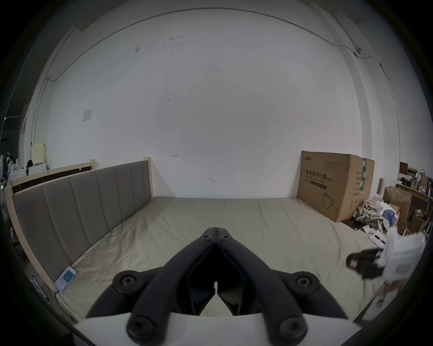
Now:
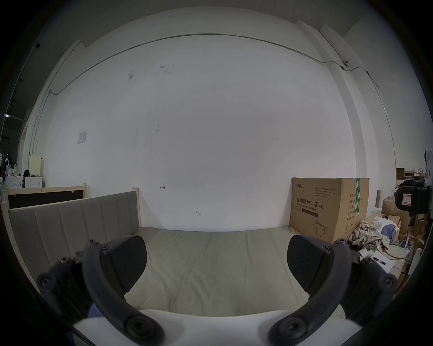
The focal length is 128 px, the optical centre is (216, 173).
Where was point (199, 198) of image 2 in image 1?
[212, 165]
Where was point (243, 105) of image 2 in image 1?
[257, 76]
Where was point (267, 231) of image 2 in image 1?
[277, 200]
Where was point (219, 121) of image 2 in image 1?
[234, 91]
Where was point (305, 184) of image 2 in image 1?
[314, 157]
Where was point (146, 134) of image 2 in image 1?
[157, 103]
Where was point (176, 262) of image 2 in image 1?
[194, 227]
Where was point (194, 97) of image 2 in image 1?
[207, 67]
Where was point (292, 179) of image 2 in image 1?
[302, 152]
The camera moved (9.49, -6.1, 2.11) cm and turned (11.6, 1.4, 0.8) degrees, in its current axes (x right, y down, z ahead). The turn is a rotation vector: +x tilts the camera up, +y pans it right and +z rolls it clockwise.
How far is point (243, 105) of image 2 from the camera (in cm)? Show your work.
Same point in image 1: (257, 76)
Lens distortion: too large to triangulate
Depth ≈ 116.2 cm
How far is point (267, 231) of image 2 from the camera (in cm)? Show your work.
Same point in image 1: (277, 200)
Lens distortion: too large to triangulate
Depth ≈ 103.9 cm
